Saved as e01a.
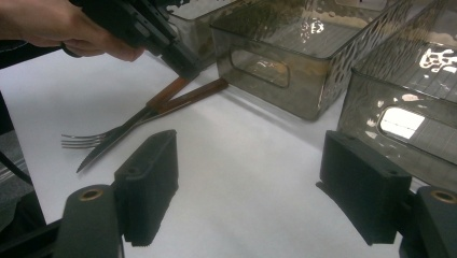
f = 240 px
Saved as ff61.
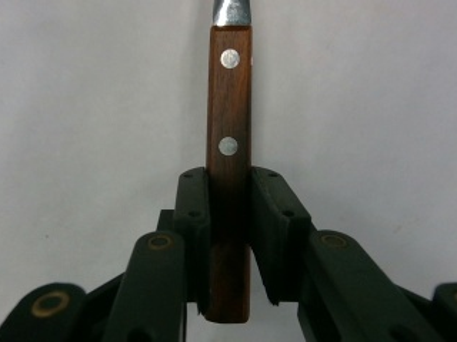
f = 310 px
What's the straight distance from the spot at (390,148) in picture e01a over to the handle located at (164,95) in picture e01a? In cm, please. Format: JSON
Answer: {"result_cm": 25.0}
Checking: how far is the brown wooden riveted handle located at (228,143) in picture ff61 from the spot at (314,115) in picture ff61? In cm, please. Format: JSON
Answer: {"result_cm": 4.1}
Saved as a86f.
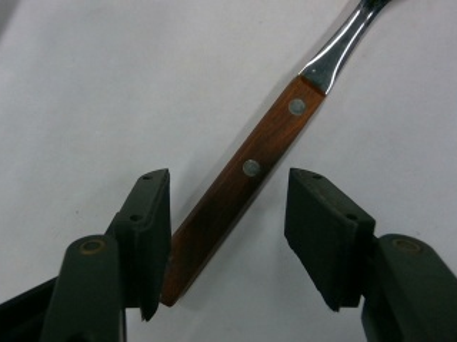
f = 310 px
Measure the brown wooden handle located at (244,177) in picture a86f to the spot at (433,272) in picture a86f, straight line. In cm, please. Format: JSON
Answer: {"result_cm": 6.5}
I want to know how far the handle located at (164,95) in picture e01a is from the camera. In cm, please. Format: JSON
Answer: {"result_cm": 30.2}
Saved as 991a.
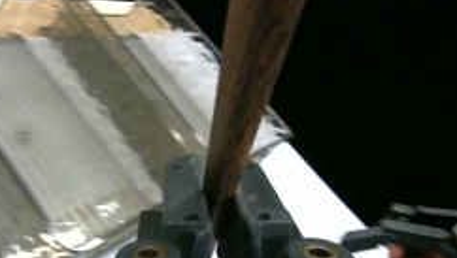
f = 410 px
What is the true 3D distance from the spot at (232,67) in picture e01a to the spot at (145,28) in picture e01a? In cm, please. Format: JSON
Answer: {"result_cm": 11.6}
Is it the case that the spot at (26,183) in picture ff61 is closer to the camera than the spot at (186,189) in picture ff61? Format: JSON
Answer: {"result": false}
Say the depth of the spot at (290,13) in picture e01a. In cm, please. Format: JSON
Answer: {"result_cm": 39.1}
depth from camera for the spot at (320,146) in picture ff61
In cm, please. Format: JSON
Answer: {"result_cm": 11.6}
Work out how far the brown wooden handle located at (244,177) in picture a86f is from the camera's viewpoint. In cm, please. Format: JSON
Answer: {"result_cm": 11.5}
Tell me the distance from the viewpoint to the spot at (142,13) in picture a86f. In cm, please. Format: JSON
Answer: {"result_cm": 11.7}
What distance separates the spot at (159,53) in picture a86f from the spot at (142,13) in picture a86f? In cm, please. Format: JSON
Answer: {"result_cm": 1.7}
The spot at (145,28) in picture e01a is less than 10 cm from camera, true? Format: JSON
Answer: {"result": false}
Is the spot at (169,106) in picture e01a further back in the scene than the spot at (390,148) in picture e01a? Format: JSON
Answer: {"result": true}
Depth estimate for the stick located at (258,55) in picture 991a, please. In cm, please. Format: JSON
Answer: {"result_cm": 5.5}
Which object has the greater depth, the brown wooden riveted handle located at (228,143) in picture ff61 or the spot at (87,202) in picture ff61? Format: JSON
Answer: {"result": "spot at (87,202) in picture ff61"}
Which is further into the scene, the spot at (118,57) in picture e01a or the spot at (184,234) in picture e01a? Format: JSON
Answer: {"result": "spot at (118,57) in picture e01a"}
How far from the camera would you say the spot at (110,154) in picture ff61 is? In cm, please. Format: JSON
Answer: {"result_cm": 11.3}
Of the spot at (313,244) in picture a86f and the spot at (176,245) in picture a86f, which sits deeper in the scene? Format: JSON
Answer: {"result": "spot at (176,245) in picture a86f"}
